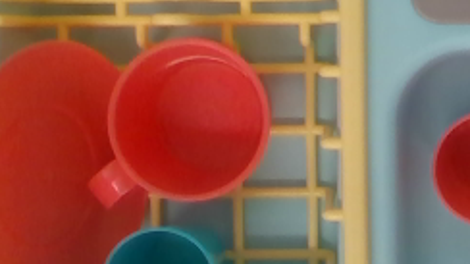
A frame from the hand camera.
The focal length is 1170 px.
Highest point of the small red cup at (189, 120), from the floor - 9 centimetres
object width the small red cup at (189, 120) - 6 centimetres
